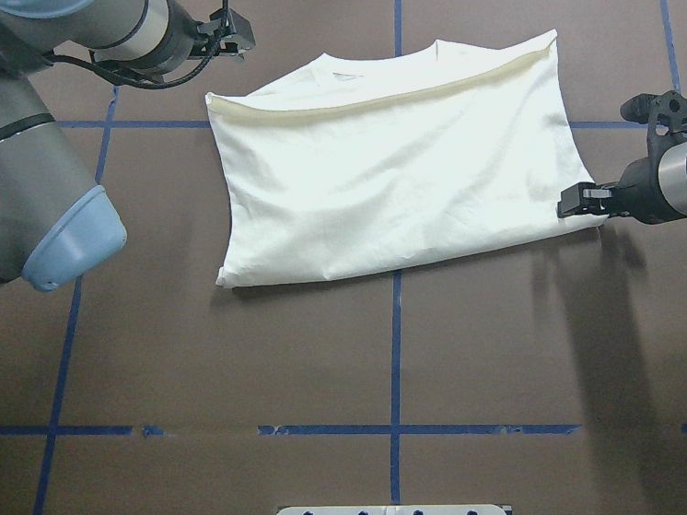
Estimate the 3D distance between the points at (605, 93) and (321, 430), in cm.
59.7
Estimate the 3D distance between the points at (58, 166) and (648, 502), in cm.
69.3
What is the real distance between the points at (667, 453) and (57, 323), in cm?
75.1
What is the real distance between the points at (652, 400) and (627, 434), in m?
0.051
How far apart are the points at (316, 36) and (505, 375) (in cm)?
54.6
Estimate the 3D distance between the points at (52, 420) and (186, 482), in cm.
17.8
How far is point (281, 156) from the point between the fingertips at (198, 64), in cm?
18.3
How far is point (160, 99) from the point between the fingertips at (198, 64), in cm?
22.7
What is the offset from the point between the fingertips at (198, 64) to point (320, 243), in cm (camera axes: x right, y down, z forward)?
12.0, 20.3, 9.8
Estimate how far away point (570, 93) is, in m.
0.921
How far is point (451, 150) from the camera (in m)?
0.884
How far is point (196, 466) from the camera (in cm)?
73.8
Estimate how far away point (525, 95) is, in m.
0.889
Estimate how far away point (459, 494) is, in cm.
73.1
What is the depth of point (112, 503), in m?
0.728
